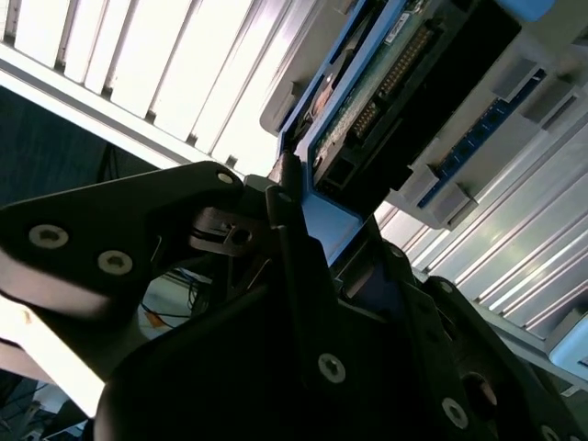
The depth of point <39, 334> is 6.7 cm.
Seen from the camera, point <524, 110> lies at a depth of 29.3 cm.
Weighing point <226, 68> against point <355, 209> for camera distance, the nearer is point <355, 209>.
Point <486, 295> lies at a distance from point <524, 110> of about 21.5 cm.
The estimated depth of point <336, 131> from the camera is 13.6 cm.
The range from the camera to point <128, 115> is 31.8 cm.
